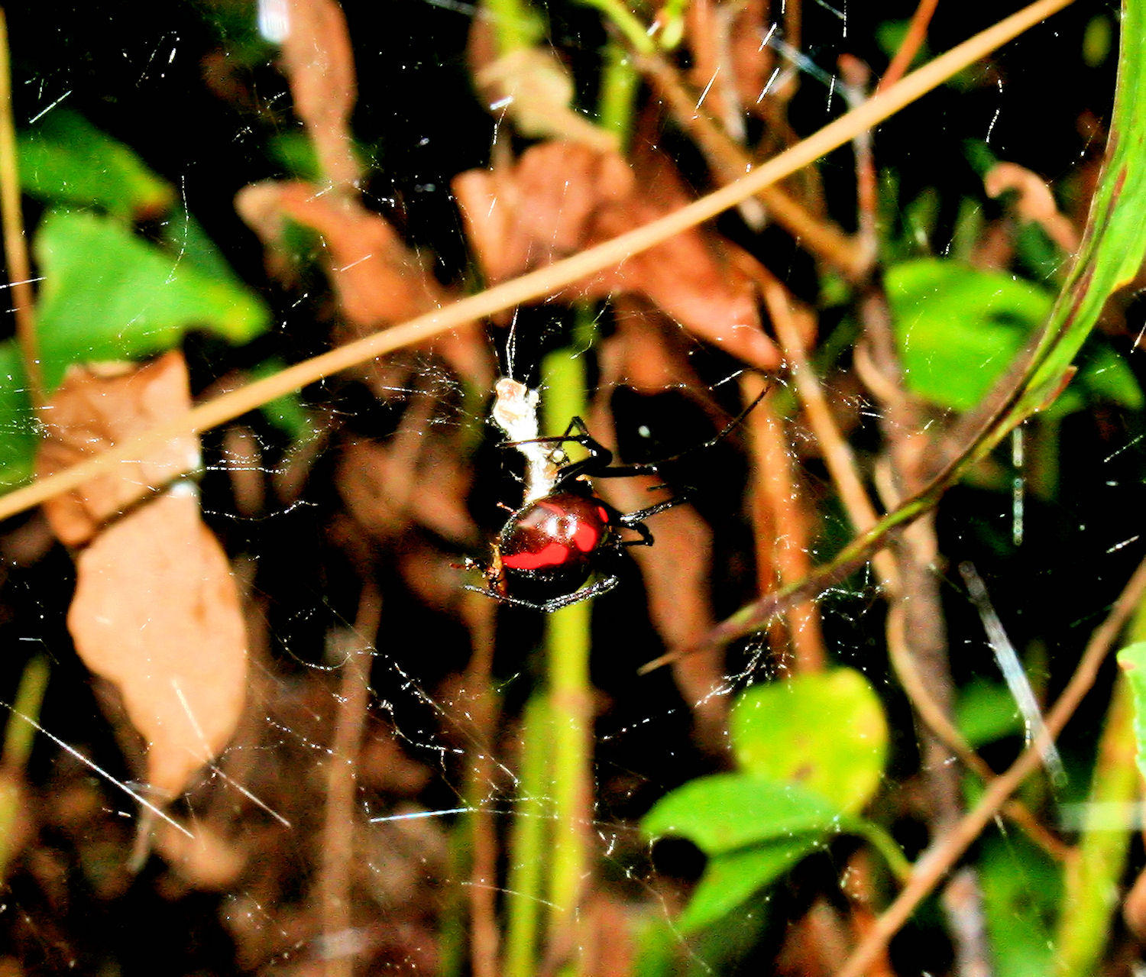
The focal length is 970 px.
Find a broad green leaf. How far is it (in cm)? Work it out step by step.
Location: (983, 336)
Endpoints: (889, 302), (1141, 396)
Size in the image = sqrt((1141 - 889)^2 + (396 - 302)^2) = 269 px
Real size ≈ 2.4 cm
Distance from the camera = focal length * real size / size in the image = 970 * 2.4 / 269 = 8.7 cm
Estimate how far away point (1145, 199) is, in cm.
5.7
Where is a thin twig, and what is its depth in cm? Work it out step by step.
Location: (785, 523)
Endpoints: (755, 377), (815, 670)
Size in the image = sqrt((815 - 755)^2 + (670 - 377)^2) = 299 px
Real size ≈ 3.0 cm
Distance from the camera = focal length * real size / size in the image = 970 * 3.0 / 299 = 9.7 cm
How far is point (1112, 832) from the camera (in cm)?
9.4
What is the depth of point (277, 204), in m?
0.095
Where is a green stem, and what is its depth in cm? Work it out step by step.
Location: (568, 683)
Endpoints: (573, 967), (577, 312)
Size in the image = sqrt((577 - 573)^2 + (967 - 312)^2) = 655 px
Real size ≈ 6.8 cm
Distance from the camera = focal length * real size / size in the image = 970 * 6.8 / 655 = 10.1 cm
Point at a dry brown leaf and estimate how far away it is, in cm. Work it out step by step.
Location: (147, 569)
Endpoints: (102, 367), (188, 779)
Size in the image = sqrt((188 - 102)^2 + (779 - 367)^2) = 421 px
Real size ≈ 4.0 cm
Distance from the camera = focal length * real size / size in the image = 970 * 4.0 / 421 = 9.2 cm
